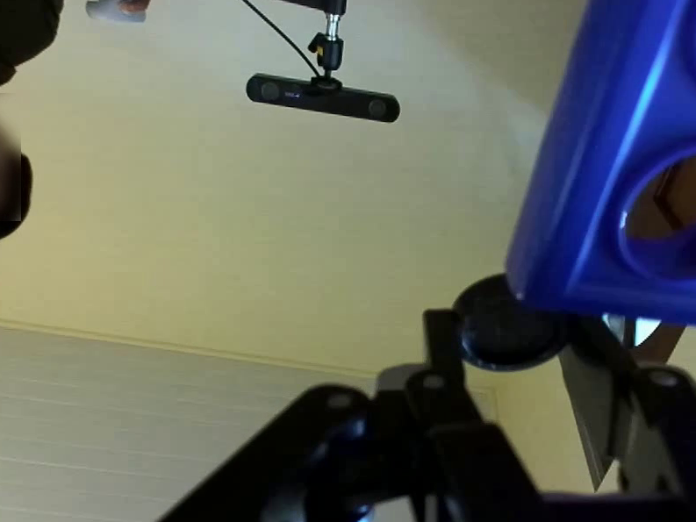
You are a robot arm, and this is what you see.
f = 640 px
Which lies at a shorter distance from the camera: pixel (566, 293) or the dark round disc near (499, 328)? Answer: pixel (566, 293)
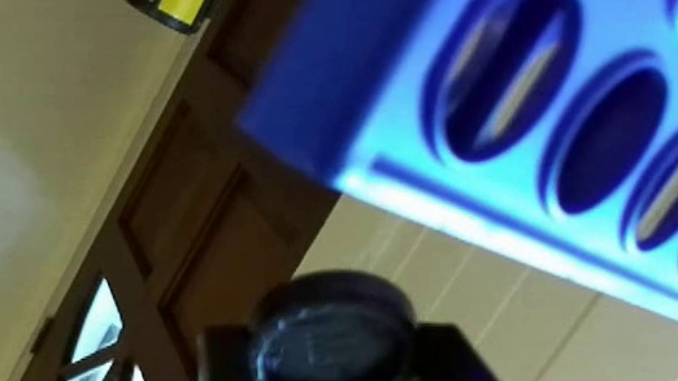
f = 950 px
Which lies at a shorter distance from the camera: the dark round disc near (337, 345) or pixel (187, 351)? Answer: dark round disc near (337, 345)
